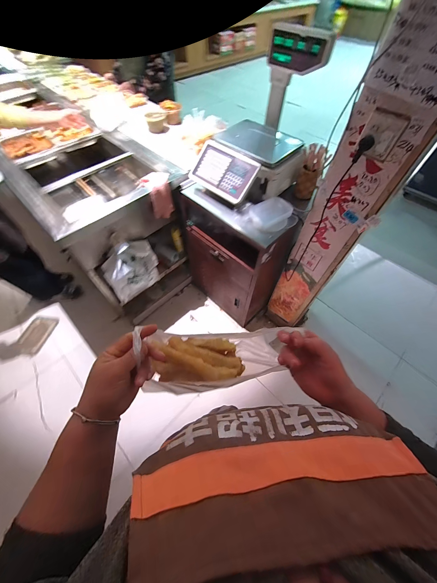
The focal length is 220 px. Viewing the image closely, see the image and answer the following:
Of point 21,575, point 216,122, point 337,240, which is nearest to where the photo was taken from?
point 21,575

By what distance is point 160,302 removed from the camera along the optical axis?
1.609 m

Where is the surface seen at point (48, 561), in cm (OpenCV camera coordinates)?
(-17.8, 28.2, 22.9)

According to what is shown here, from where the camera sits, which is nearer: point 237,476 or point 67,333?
point 237,476

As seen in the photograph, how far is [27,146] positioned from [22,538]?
5.804ft

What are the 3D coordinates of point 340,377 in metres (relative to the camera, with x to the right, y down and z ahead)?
(0.190, 0.134, 0.341)

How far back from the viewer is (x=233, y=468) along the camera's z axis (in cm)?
20.7

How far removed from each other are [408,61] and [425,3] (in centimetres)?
7.7

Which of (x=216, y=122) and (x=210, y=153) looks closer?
(x=210, y=153)

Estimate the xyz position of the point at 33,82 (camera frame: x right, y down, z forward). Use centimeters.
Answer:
(-144.1, -162.5, 170.4)

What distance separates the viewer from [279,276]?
1275 mm

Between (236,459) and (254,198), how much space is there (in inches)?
38.79

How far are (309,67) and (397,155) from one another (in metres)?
0.579

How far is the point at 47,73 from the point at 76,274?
5.230 ft

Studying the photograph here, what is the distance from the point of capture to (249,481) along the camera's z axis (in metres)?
0.195

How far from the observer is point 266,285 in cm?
128.7

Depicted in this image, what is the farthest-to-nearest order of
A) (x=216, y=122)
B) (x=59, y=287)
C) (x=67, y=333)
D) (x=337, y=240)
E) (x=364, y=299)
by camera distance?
(x=364, y=299)
(x=59, y=287)
(x=67, y=333)
(x=216, y=122)
(x=337, y=240)

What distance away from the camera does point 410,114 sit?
0.518 meters

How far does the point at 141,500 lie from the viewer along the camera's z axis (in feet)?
0.622

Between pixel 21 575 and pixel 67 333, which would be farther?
pixel 67 333

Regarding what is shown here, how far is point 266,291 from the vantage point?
1.311 meters

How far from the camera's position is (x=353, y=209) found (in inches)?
29.03

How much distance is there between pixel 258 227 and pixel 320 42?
2.158 feet
